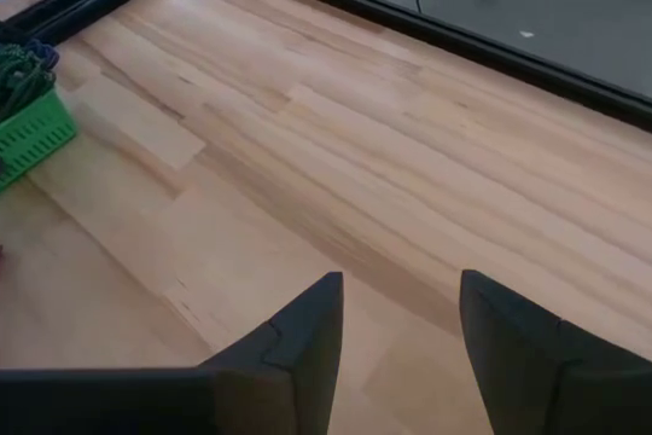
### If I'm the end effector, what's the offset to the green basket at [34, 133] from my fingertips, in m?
Left by 0.336 metres; up by 0.001 metres; forward by 0.289 metres

